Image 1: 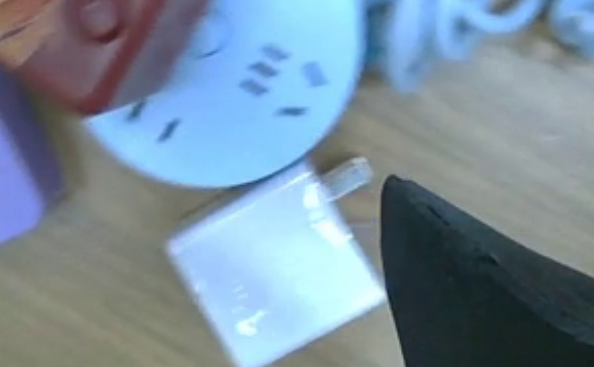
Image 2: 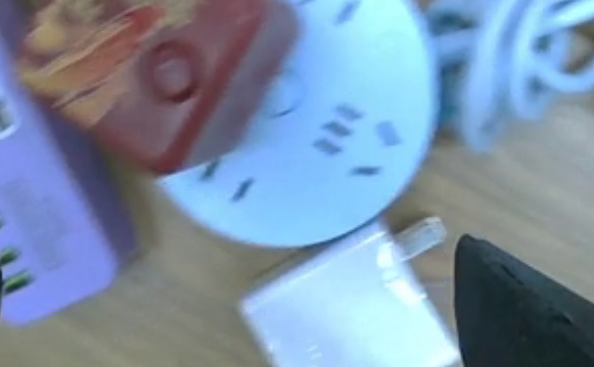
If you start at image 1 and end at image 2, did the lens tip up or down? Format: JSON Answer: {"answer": "up"}
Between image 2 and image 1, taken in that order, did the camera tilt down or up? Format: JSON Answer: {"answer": "down"}
